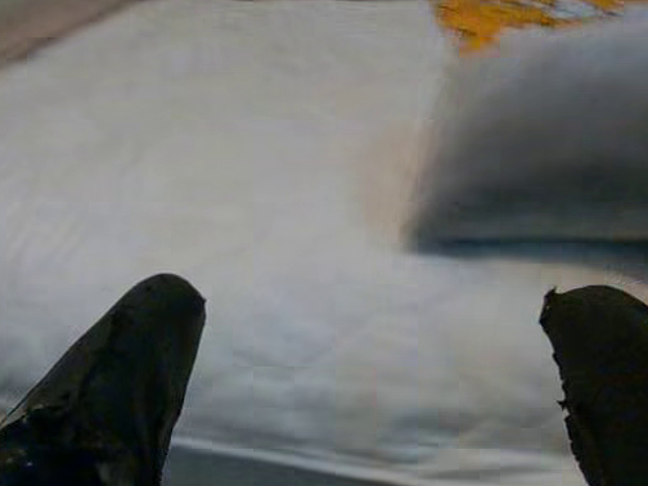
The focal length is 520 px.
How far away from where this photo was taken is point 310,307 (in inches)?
15.88

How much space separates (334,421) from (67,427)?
0.327 meters

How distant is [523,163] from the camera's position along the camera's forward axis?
38.2 cm

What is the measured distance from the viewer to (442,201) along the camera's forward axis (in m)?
0.408

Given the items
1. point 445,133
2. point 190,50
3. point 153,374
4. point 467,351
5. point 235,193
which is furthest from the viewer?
point 190,50

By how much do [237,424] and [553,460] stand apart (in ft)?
0.745

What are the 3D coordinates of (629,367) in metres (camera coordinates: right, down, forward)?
(0.044, 0.018, 0.075)

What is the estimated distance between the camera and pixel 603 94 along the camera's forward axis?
1.192ft

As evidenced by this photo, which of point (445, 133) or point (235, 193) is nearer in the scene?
point (445, 133)

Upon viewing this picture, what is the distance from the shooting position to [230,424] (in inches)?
14.99

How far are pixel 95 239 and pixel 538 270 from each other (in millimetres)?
370

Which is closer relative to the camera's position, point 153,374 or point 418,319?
point 153,374

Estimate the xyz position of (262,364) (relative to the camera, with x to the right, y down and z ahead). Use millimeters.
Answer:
(-45, 89, 384)

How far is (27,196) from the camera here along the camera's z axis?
511mm

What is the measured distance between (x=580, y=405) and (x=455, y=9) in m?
1.177

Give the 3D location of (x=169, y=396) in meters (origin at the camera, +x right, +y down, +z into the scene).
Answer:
(-0.025, 0.024, 0.083)

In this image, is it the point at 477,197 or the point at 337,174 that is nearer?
the point at 477,197

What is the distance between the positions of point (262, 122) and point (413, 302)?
35.9cm

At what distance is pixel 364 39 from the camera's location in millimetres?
956

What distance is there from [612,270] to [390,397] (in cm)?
20.5

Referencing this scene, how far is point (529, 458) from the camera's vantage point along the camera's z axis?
1.195 feet

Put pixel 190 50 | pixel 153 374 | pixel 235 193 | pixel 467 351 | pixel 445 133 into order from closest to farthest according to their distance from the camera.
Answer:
1. pixel 153 374
2. pixel 467 351
3. pixel 445 133
4. pixel 235 193
5. pixel 190 50

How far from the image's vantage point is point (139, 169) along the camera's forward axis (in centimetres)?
56.1
